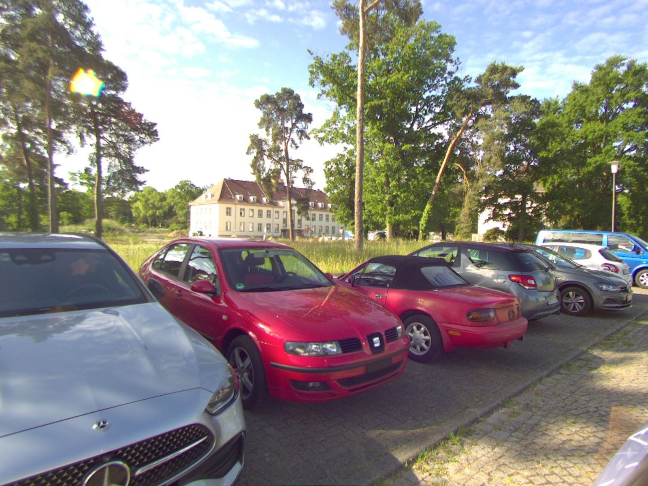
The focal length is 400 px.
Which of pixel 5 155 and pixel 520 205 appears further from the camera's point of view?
pixel 520 205

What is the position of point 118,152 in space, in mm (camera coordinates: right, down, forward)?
(-22260, -9360, 43115)

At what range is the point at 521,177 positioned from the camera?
161 ft

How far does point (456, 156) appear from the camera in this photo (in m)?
45.6

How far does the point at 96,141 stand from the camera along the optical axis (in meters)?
38.6

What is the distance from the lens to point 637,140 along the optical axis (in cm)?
5145

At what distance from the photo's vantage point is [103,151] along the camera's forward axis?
128 ft

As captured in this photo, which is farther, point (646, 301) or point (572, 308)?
point (646, 301)

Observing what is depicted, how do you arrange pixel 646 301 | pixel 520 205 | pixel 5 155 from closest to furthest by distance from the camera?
pixel 646 301
pixel 5 155
pixel 520 205

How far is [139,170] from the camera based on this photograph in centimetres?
4403

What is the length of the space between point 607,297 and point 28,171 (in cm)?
4964

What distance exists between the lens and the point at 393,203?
48410mm

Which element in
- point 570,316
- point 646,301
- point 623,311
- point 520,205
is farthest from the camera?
point 520,205

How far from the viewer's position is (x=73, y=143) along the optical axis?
4220 cm

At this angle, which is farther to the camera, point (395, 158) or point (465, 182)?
point (395, 158)

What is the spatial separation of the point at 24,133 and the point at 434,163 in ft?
154

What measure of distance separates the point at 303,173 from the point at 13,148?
3399cm

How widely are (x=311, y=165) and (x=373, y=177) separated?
463 inches

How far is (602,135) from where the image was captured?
5316 cm

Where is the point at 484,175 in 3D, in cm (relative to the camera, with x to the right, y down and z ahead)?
(1780, -725, 4488)

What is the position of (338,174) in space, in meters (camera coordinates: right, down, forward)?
(2.93, -12.90, 78.90)

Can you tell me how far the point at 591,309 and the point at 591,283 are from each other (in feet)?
1.74

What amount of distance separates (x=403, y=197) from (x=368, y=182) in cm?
478
